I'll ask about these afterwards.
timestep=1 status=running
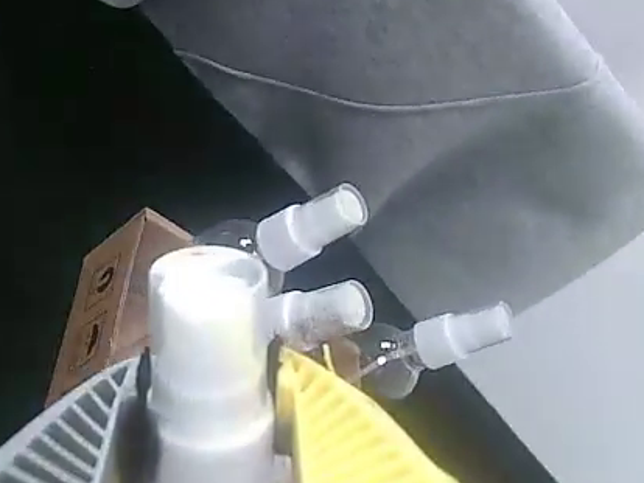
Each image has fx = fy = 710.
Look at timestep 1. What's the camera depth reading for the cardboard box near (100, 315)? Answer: About 29.2cm.
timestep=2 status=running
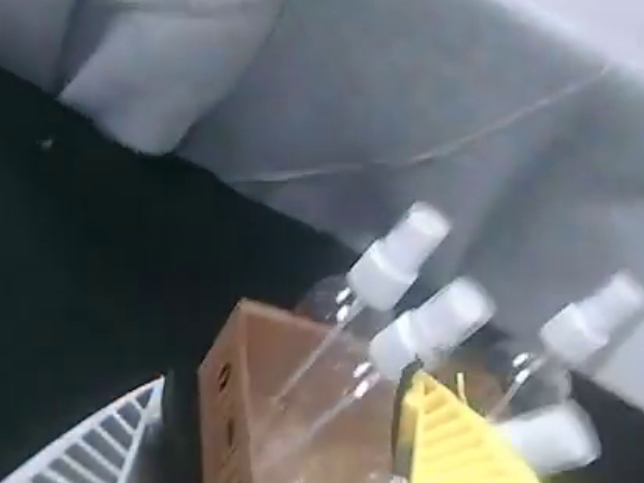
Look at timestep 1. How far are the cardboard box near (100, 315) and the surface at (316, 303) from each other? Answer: ~10.6cm
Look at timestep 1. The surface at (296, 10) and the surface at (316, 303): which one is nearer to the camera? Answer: The surface at (316, 303) is nearer the lens.
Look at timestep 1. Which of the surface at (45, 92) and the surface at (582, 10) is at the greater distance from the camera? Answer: the surface at (582, 10)
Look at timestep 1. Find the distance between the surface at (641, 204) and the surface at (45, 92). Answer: It comes to 39.9cm.
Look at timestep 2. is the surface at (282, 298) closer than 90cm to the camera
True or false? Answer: True
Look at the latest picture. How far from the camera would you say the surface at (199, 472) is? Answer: The depth is 31.0cm.
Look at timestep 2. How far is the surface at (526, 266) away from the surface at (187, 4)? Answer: Looks like 30.5cm.
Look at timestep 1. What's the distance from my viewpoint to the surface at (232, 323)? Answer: Its depth is about 11.9cm.
